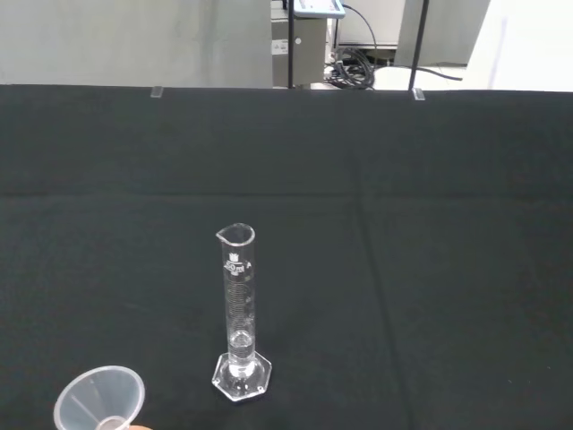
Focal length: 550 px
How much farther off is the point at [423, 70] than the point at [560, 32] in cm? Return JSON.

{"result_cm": 86.4}

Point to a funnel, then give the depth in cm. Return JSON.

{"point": [98, 399], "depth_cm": 41.9}

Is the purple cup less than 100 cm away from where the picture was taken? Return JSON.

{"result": null}

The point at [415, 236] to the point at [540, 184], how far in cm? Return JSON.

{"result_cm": 24.7}

